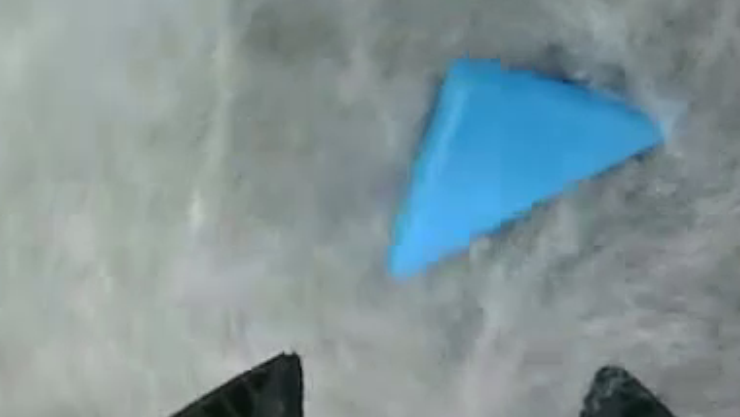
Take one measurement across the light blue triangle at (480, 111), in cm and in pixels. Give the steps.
Physical size ≈ 2.4 cm
Opposite edges: (454, 61), (531, 205)
Apparent size = √((531 − 454)² + (205 − 61)²) = 163 px
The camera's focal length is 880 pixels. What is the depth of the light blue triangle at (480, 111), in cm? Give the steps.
Depth = focal length × physical size ÷ apparent size = 880 × 2.4 ÷ 163 = 13.0 cm
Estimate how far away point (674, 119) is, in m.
0.135
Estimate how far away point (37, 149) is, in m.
0.149
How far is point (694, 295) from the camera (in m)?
0.144
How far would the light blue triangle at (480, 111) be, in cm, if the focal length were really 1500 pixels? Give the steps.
Depth = focal length × physical size ÷ apparent size = 1500 × 2.4 ÷ 163 = 22.1 cm
